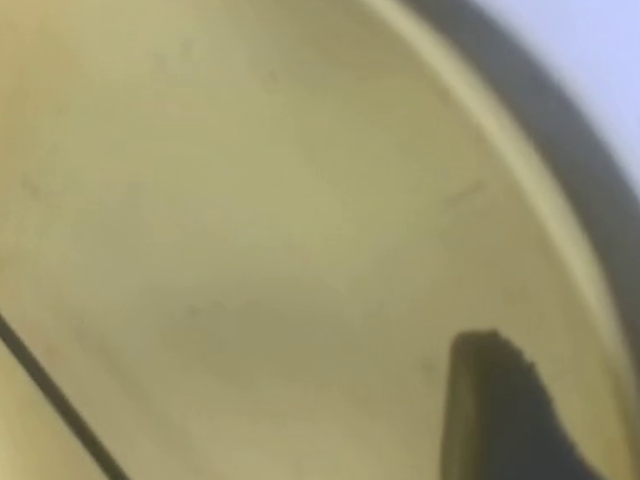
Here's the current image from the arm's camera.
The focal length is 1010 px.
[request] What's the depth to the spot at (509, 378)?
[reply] 10.2 centimeters
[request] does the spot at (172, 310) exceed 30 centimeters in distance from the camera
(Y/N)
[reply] N
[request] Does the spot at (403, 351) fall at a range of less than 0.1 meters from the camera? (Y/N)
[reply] N
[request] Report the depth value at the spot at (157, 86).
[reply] 17.5 centimeters
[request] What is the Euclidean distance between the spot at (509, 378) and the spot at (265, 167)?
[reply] 7.6 centimeters
